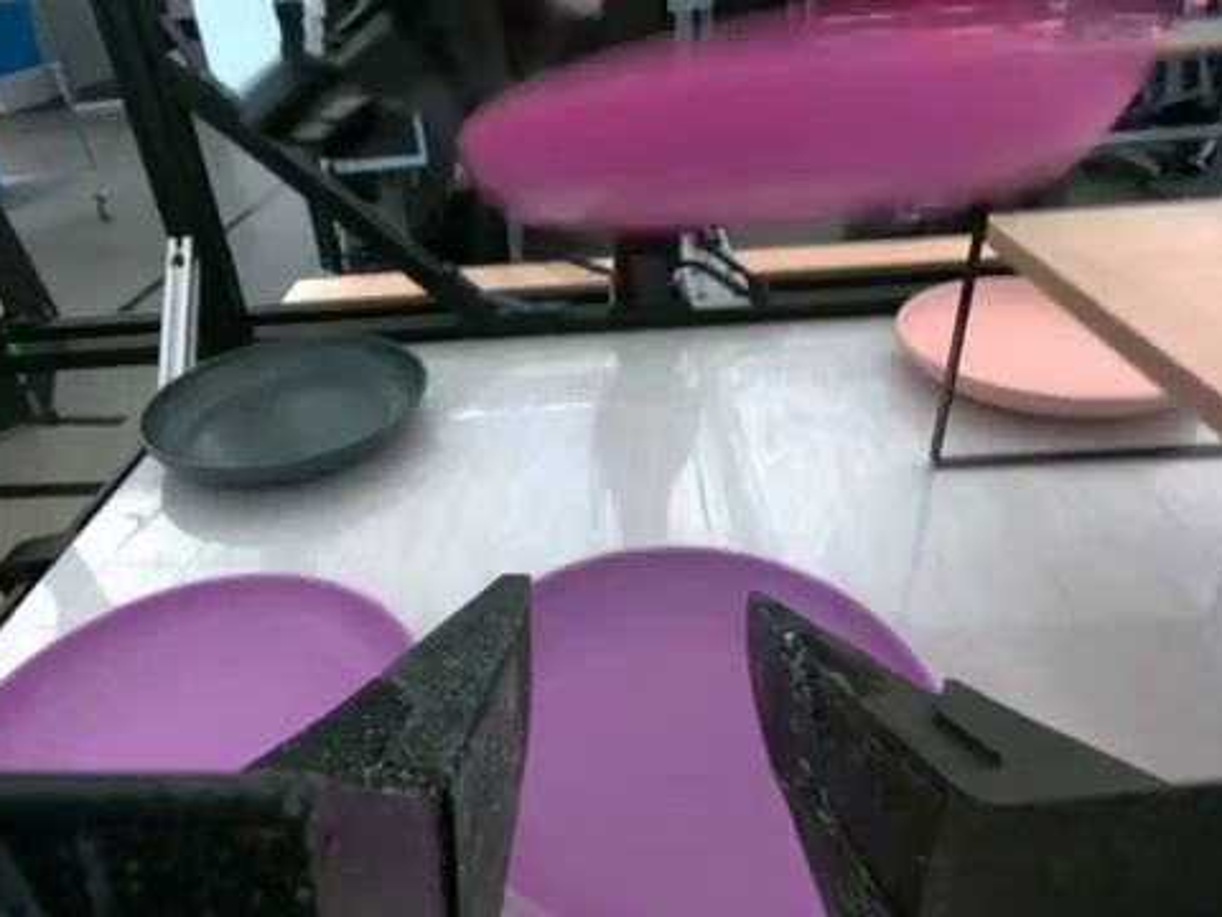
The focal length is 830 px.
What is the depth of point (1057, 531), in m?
0.424
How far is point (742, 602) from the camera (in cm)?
37.5
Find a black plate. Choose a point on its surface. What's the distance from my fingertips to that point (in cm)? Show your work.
Where the fingertips would meet: at (629, 604), depth: about 10.9 cm
Black plate: at (286, 408), depth: about 60.2 cm
Forward = object depth - fingertip depth = 60.2 - 10.9 = 49.3 cm
Right of the fingertips: about -20.3 cm
Down from the fingertips: about -5.9 cm
Distance = sqrt(forward^2 + right^2 + down^2) = sqrt(49.3^2 + (-20.3)^2 + (-5.9)^2) = 53.6 cm
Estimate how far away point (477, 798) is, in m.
0.071
